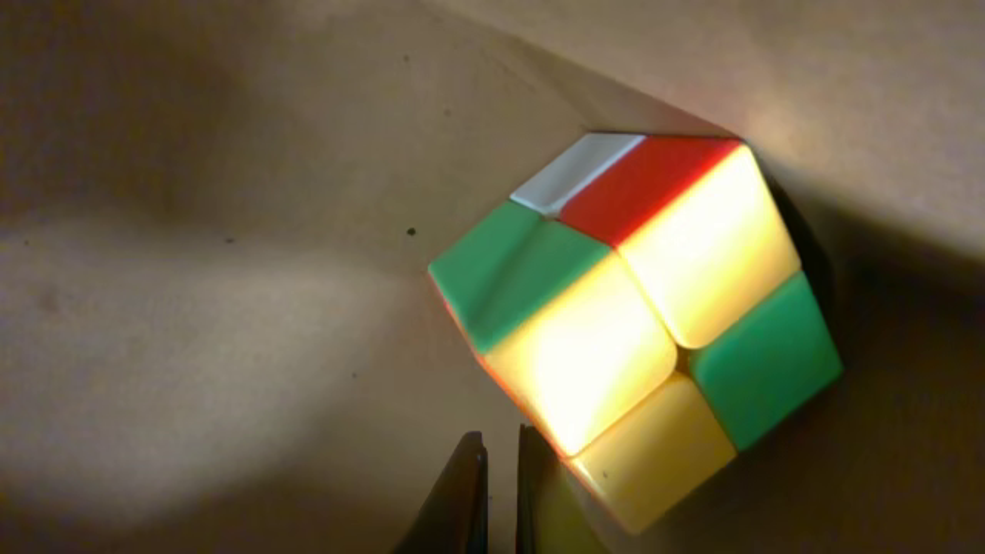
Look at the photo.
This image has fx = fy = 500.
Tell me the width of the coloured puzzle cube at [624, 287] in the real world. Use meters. Maybe 0.061 m.
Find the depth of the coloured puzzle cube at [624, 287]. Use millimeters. 91 mm, roughly.
